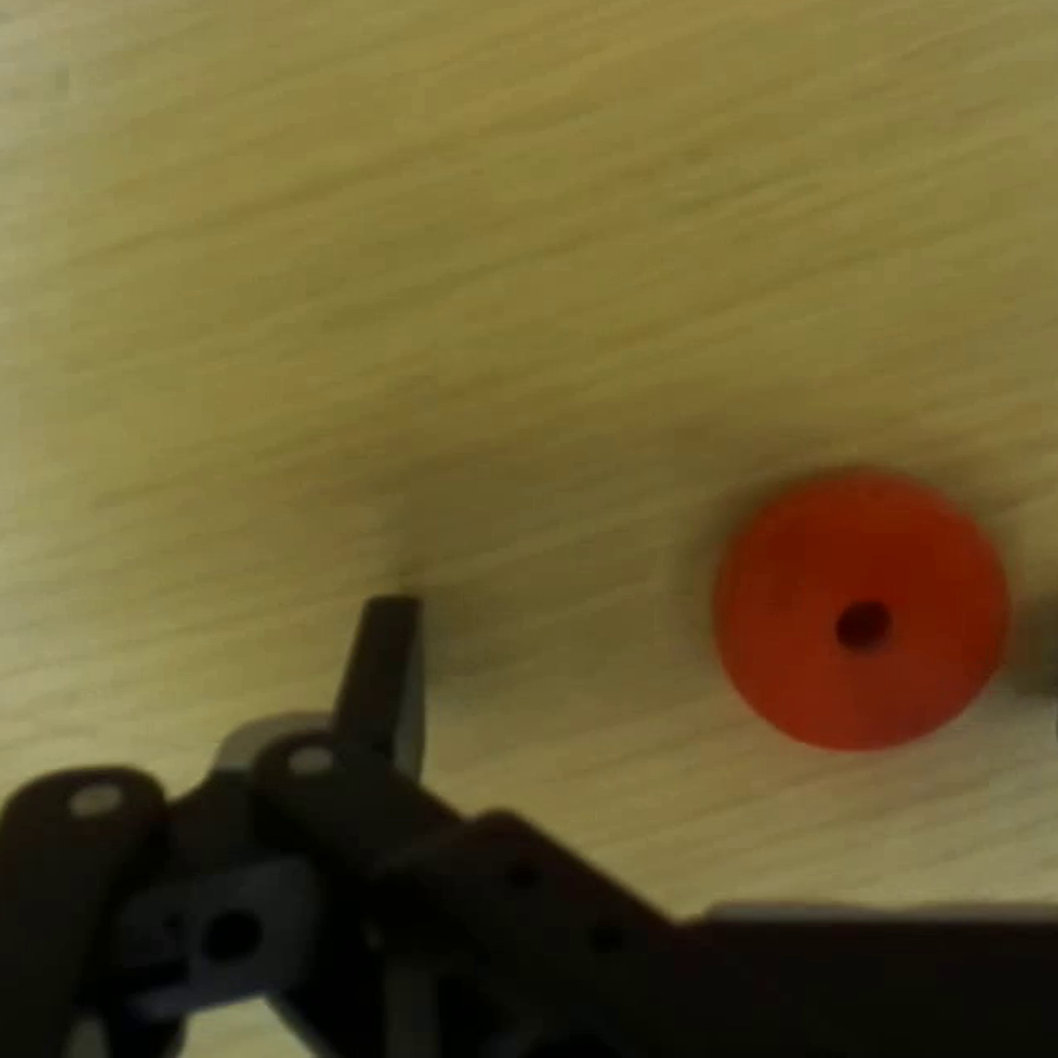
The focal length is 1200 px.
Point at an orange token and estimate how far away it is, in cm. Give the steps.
Pixel: (863, 601)
Endpoints: (758, 712), (959, 512)
Size in the image = sqrt((959 - 758)^2 + (712 - 512)^2) = 284 px
Physical size ≈ 3.6 cm
Depth = focal length * physical size / size in the image = 1200 * 3.6 / 284 = 15.2 cm
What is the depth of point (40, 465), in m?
0.155
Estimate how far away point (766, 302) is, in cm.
14.9
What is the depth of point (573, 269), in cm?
14.8
